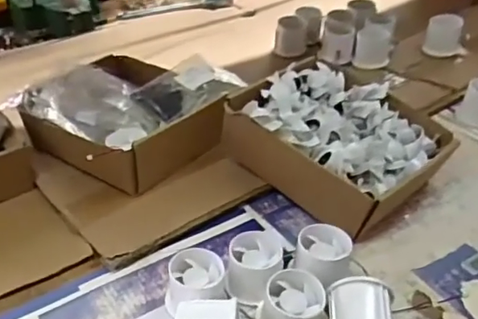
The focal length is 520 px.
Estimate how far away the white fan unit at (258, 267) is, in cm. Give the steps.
Edge pixels: (255, 230), (255, 305)
Actual size ≈ 7.3 cm
Size in the image = 305 − 230 = 75 px
Depth = focal length × actual size / size in the image = 520 × 7.3 / 75 = 50.6 cm
